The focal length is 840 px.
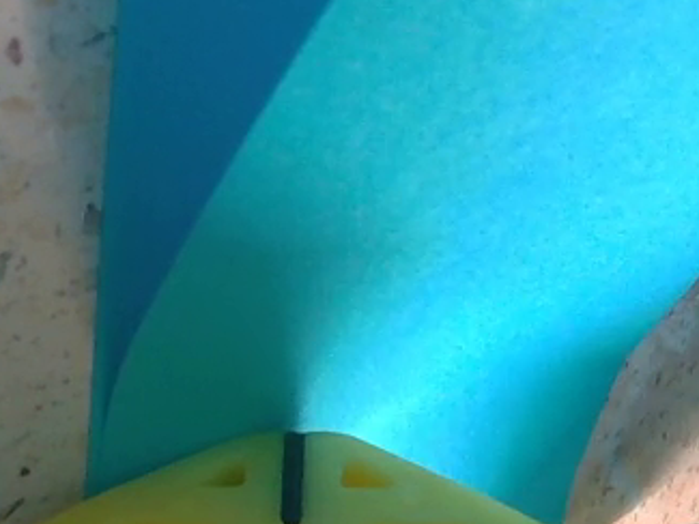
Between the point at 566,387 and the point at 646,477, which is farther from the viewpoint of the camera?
the point at 646,477

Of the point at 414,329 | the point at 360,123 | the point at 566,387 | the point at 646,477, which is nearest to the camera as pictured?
the point at 360,123

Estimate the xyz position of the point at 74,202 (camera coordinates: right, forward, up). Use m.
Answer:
(-0.022, 0.065, 0.005)

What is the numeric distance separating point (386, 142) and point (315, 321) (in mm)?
21

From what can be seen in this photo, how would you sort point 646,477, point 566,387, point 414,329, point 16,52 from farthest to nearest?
point 646,477 > point 566,387 > point 414,329 > point 16,52

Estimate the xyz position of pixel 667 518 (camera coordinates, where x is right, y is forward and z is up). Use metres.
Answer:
(0.073, 0.205, -0.058)

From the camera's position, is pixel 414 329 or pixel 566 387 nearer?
pixel 414 329

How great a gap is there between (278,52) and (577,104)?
0.148 ft

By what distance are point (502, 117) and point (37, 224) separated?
51mm

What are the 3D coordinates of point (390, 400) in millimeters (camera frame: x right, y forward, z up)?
(5, 107, -17)

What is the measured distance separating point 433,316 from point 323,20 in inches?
1.90

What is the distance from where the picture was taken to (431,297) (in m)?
0.103

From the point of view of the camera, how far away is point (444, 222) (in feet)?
0.317

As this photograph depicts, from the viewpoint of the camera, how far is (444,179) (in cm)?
9.2

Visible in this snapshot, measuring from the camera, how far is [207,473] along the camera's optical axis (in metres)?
0.080

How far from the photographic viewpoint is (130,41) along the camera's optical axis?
0.063 m

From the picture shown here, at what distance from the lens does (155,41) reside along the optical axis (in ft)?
0.208

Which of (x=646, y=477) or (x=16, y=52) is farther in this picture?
(x=646, y=477)

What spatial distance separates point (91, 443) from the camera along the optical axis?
0.077 m

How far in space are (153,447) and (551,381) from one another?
0.075 meters

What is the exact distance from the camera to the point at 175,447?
0.084 metres

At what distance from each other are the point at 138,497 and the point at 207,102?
35 mm

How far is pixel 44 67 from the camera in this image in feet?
0.194
